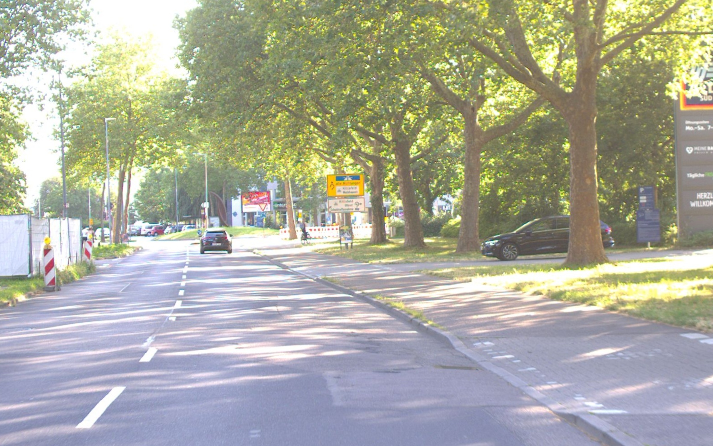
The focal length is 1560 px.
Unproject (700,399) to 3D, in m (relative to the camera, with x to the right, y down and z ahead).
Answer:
(3.07, 1.57, 13.93)

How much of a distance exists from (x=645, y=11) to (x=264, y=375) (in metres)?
36.2

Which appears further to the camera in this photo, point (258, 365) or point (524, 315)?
point (524, 315)

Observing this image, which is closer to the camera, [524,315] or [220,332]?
[220,332]

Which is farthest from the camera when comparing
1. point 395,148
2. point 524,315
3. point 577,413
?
point 395,148

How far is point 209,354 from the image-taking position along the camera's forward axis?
1966 centimetres

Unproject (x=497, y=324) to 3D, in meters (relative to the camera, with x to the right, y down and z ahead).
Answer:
(2.19, 1.57, 24.30)

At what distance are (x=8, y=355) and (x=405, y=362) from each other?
551 centimetres

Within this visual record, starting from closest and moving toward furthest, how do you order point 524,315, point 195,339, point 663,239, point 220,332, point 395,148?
point 195,339, point 220,332, point 524,315, point 663,239, point 395,148

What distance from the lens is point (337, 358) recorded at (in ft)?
61.8

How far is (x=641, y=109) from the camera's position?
208 ft

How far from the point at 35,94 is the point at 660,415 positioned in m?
44.3

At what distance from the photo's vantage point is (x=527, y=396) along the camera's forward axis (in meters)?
15.1

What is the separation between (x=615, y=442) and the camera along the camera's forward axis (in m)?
11.1

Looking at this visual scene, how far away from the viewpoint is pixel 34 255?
4543 cm

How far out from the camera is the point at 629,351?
1895 cm

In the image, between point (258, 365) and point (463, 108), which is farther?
point (463, 108)

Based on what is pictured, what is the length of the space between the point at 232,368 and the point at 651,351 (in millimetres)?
5053

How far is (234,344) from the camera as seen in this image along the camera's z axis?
837 inches

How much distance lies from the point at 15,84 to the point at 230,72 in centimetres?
1632

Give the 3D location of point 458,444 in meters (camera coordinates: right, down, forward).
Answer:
(0.73, 1.59, 11.26)

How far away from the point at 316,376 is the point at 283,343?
15.1 feet

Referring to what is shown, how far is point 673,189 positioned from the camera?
66628 millimetres
